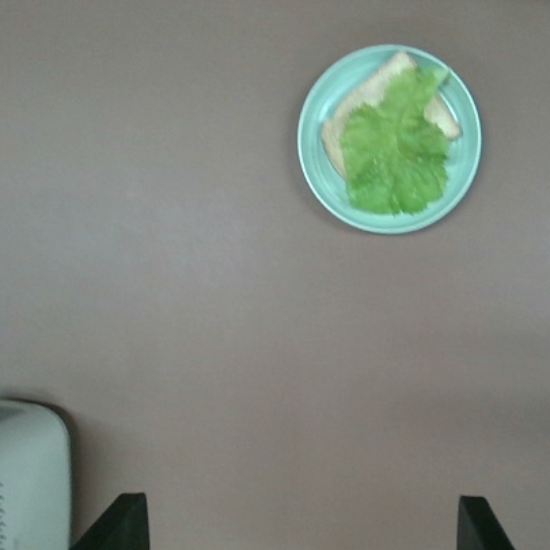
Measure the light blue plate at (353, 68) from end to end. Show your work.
Real span ≈ 20.1 cm
Edge pixels: (389, 45), (389, 232)
Span in pixels = 232 - 45 = 187 px
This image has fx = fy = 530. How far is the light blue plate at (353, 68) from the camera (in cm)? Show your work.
Distance from the camera = focal length × real span / span in pixels = 530 × 20.1 / 187 = 57.0 cm
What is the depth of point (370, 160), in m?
0.564
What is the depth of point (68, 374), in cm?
63.0
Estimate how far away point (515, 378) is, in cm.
61.7
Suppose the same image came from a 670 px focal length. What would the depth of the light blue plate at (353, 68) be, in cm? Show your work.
Distance from the camera = focal length × real span / span in pixels = 670 × 20.1 / 187 = 72.0 cm
